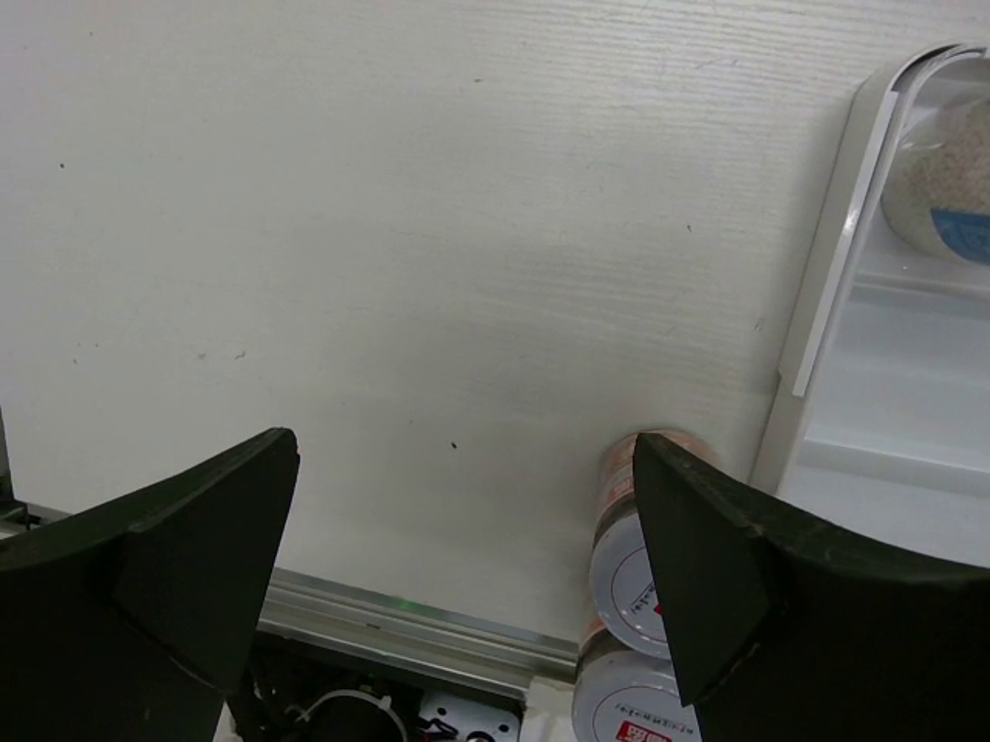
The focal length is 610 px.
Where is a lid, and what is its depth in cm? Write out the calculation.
Position in the image: (624, 591)
Endpoints: (609, 528), (637, 650)
Apparent span = √((637 - 609)² + (650 - 528)²) = 125 px
True span ≈ 5.0 cm
Depth = focal length · true span / apparent span = 610 · 5.0 / 125 = 24.4 cm
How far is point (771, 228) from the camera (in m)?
0.269
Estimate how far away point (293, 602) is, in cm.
40.1
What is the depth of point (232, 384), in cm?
35.5
